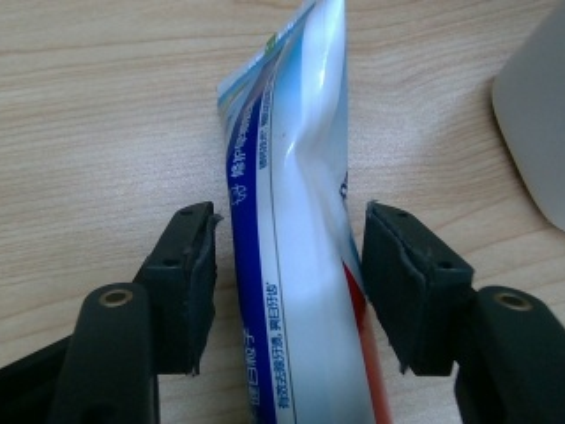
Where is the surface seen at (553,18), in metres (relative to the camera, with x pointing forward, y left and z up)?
(0.108, -0.072, 0.052)

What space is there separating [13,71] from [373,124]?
0.133 m

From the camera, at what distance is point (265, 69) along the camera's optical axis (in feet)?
0.335

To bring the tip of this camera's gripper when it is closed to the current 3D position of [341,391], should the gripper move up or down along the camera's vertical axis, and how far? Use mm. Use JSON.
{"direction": "down", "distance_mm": 28}

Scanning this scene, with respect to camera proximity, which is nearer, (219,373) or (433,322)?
(433,322)

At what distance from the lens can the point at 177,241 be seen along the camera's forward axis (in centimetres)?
7.7

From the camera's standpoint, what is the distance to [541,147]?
11.8cm

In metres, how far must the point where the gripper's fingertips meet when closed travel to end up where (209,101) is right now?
0.057

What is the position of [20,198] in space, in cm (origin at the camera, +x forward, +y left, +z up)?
(12.1, 8.9, 0.4)

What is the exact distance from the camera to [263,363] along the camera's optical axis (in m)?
0.075

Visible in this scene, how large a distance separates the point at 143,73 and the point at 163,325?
0.332 ft

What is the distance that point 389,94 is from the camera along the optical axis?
0.138 meters

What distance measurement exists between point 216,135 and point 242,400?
0.085 metres

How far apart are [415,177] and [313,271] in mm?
68

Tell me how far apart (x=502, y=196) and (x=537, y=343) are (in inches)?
3.29

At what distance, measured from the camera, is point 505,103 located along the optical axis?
0.419 feet

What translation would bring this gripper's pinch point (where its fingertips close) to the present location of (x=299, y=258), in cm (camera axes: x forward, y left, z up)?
(-3.4, -0.2, -0.3)

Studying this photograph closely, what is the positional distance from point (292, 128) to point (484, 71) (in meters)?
0.097

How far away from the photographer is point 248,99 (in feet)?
0.330

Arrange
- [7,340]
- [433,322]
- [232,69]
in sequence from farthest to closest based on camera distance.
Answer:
[232,69] > [7,340] > [433,322]

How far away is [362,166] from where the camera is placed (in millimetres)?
131

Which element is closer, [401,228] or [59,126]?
[401,228]

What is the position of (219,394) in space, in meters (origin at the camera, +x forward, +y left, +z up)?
(0.111, 0.019, -0.054)

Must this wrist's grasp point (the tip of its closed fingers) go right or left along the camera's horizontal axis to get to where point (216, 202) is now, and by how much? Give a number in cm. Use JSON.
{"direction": "left", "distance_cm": 2.3}

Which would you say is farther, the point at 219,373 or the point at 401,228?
the point at 219,373

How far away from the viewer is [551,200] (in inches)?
4.72

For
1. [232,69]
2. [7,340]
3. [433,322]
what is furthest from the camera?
[232,69]
